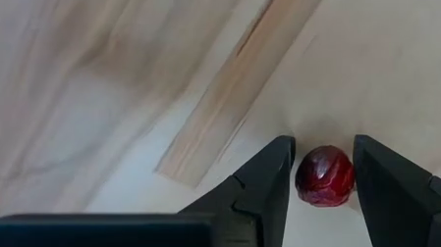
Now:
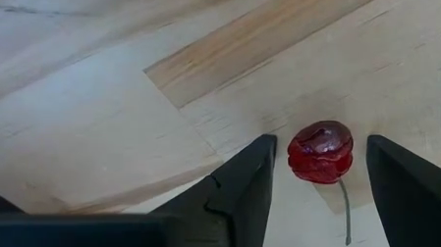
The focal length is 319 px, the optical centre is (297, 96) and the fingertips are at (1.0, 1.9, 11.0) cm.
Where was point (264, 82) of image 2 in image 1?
[251, 137]
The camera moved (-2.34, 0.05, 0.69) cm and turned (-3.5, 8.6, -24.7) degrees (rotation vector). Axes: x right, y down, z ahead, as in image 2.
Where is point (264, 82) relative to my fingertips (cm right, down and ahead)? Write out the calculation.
In image 1: (251, 137)
Lens distortion: small
Corrected for the turn = (251, 137) rotated by (3.5, -8.6, 24.7) degrees = (193, 85)
Disparity in x = 193 - 264 = -71 px
Pixels from centre = 193 - 297 = -104 px
Depth = (focal length · move right - pixels from centre · move ahead) / disparity = (319 · (-2.34) - (-104) · 0.69) / (-71) = (-746.46 - (-71.76)) / (-71) = -674.7 / (-71) = 9.5 cm
Right of the camera = (x - centre x) · depth / focal length = (264 - 297) · 9.5 / 319 = -1.0 cm
Down from the camera = (y - centre y) · depth / focal length = (82 - 96) · 9.5 / 319 = -0.4 cm
From the fingertips = (right, down, depth) - fingertips = (-1.0, -0.4, 9.5) - (1.0, 1.9, 11.0) = (-2.0, -2.3, -1.5) cm
If I closed now, would that point be between the fingertips? no
